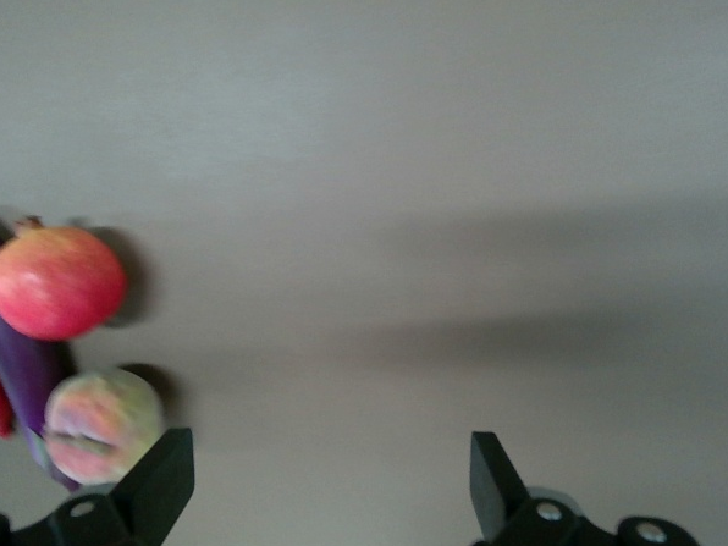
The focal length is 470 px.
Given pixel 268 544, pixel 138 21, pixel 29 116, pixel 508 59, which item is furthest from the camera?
pixel 268 544

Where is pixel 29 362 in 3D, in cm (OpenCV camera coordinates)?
(-25.0, 6.7, 35.2)

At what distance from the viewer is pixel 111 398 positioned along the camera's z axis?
12.98 inches

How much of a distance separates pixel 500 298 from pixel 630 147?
0.126 meters

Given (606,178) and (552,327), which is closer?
(606,178)

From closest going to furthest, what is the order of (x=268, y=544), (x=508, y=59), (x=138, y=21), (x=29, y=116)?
(x=508, y=59)
(x=138, y=21)
(x=29, y=116)
(x=268, y=544)

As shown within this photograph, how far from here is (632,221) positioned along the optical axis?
303 mm

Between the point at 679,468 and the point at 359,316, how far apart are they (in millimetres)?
255

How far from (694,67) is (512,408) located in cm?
24.8

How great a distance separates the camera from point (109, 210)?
34.8 cm

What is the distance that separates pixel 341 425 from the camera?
14.25 inches

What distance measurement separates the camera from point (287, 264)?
13.34 inches

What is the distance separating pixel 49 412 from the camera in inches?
13.12

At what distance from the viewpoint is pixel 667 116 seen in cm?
28.7

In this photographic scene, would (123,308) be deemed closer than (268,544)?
Yes

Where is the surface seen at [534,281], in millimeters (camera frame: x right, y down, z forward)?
(116, 6, 319)

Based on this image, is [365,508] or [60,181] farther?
[365,508]

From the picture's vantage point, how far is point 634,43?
0.919 ft

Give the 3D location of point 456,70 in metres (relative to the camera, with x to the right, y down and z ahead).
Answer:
(0.058, -0.128, 0.296)

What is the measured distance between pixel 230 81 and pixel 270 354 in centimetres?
19.6

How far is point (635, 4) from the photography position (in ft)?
0.904

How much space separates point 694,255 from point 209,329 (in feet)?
1.119

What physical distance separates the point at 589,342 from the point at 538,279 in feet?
0.191
